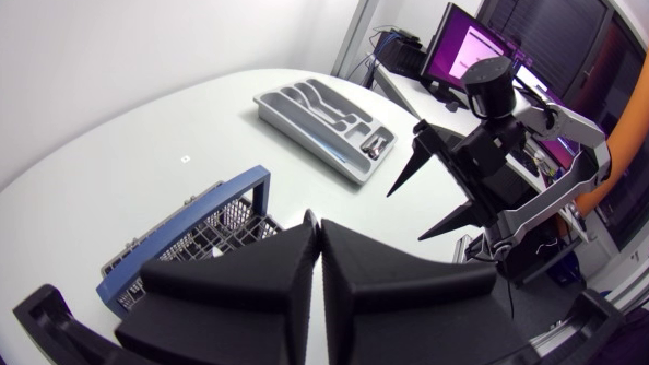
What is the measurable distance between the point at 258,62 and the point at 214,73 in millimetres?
220

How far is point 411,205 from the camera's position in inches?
23.81

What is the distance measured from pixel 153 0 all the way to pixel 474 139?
0.694 metres

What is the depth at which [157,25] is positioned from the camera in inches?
16.63

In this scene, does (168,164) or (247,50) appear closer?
(168,164)

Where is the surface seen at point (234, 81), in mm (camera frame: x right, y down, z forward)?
(-300, -332, 735)

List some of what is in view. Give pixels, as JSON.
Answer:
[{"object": "grey drawer organizer", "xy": [323, 114]}]

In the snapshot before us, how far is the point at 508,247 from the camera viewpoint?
40.1 centimetres

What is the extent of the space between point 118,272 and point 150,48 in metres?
0.601

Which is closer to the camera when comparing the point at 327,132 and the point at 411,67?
the point at 327,132

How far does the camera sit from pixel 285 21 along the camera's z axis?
82.5 cm

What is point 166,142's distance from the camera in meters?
0.483

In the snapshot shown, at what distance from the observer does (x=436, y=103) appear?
1.247 meters

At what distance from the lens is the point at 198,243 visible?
0.276 meters

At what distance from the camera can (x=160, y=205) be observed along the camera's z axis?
0.385 metres

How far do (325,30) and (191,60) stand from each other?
75.6cm

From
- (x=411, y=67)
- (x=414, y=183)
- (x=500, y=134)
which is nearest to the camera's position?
(x=500, y=134)

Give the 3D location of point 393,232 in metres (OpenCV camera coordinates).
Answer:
(0.154, 0.112, 0.530)
